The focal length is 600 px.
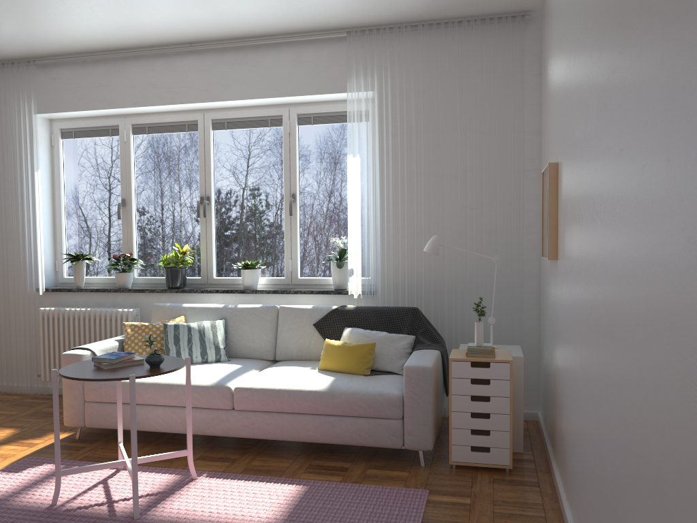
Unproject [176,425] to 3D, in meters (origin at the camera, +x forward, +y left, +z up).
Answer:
(3.79, 1.08, -0.97)

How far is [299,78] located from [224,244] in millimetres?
1515

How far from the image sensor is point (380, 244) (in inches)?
179

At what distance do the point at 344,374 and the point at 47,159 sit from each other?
353 cm

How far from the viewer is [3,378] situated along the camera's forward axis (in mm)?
5354

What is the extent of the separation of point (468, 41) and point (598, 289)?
2858mm

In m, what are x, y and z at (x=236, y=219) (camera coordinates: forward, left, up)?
(5.13, 0.95, 0.45)

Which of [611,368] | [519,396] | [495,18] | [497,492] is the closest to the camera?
[611,368]

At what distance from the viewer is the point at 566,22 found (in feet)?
9.44

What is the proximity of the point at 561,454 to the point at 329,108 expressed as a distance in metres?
3.13

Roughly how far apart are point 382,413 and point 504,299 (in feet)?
4.56

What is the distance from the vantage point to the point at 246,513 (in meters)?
2.89

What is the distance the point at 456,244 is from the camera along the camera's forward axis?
14.4 feet

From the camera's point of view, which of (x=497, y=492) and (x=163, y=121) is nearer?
(x=497, y=492)

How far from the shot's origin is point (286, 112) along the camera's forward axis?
16.2 feet

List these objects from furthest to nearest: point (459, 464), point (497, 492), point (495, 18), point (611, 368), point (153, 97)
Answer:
1. point (153, 97)
2. point (495, 18)
3. point (459, 464)
4. point (497, 492)
5. point (611, 368)

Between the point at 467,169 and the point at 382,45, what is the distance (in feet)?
3.64

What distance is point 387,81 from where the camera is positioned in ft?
14.6

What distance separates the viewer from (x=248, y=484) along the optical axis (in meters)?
3.24

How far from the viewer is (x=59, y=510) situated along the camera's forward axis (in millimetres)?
2946

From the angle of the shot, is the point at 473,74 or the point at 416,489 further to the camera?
the point at 473,74

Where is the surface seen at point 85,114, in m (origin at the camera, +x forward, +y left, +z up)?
(5.25, 2.29, 1.37)
